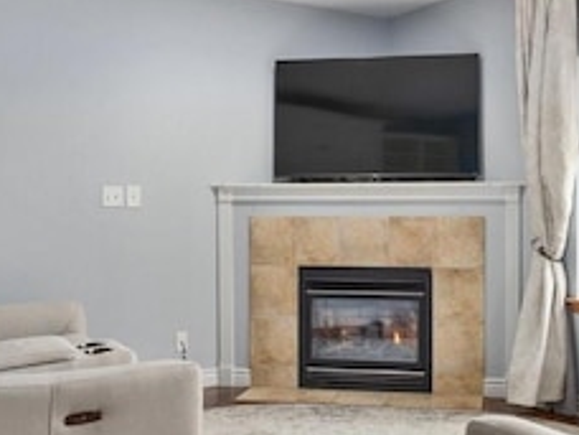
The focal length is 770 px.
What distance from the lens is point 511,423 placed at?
1644 mm

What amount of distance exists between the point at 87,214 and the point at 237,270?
0.91 m

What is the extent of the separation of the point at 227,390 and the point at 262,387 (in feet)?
0.67

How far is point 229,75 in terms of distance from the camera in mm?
4692

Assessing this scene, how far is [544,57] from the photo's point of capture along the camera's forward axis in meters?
3.87

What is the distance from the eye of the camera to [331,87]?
4671mm

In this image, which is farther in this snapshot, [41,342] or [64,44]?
[64,44]

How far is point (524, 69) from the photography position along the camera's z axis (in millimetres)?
3990

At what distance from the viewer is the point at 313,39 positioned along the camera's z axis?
495 cm

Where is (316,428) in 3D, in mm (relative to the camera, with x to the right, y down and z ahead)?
(143, 1015, 3735)

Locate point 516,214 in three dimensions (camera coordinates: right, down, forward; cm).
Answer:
(126, -1, 413)

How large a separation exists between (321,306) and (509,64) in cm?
177

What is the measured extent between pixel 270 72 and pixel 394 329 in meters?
1.75

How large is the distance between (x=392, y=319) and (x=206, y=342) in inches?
43.5

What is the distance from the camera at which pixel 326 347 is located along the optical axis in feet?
14.9

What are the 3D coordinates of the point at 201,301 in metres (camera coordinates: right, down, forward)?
(-0.49, 0.49, 4.61)

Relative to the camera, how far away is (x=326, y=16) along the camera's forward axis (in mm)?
4986

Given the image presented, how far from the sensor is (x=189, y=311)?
4582mm

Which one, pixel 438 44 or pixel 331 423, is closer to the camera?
pixel 331 423

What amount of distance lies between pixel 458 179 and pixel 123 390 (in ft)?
8.94
